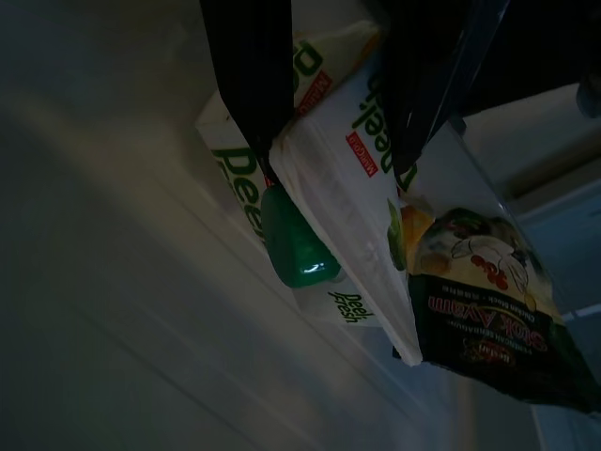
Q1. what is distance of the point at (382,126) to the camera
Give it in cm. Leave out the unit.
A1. 8.0

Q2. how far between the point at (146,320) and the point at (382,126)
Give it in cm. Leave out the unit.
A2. 14.5

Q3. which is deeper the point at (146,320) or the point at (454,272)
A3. point at (454,272)

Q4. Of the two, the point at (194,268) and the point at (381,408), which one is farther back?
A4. point at (381,408)

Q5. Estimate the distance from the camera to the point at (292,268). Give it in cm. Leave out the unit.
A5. 8.0

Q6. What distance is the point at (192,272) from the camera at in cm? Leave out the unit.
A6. 19.9

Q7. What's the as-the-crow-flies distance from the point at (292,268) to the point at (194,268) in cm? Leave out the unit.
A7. 13.3

